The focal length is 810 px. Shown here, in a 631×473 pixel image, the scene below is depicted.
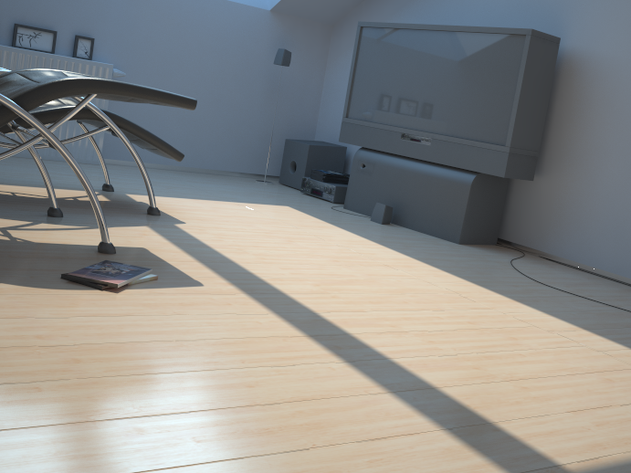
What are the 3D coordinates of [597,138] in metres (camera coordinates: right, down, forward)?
(1.78, -0.62, 5.01)

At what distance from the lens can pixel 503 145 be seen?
5.14 m

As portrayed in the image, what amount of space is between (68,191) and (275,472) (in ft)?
11.9

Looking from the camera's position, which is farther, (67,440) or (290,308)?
(290,308)

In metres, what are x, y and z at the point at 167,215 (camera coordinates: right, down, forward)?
(-0.83, -0.12, 4.63)

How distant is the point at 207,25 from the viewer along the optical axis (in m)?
6.86

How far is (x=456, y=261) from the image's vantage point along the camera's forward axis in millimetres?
4642

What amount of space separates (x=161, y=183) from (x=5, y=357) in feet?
13.1

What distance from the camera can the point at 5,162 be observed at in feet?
18.9

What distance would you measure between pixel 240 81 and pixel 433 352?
4.85 metres

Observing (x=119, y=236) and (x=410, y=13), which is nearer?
(x=119, y=236)

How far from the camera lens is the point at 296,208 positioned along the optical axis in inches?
229

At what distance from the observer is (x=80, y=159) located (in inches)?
253

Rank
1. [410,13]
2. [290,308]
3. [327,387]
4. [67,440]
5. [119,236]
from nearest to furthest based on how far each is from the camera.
[67,440] < [327,387] < [290,308] < [119,236] < [410,13]

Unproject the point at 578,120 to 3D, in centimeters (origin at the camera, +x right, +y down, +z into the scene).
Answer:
(170, -75, 514)

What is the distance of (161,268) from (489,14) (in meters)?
3.61

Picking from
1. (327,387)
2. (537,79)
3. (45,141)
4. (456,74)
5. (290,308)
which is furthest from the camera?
(456,74)

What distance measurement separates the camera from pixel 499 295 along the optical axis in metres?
3.87

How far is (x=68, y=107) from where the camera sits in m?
4.25

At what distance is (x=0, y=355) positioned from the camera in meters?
2.11

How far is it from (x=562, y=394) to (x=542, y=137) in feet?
10.5

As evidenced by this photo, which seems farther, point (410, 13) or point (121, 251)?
point (410, 13)

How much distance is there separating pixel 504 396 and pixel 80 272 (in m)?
1.54
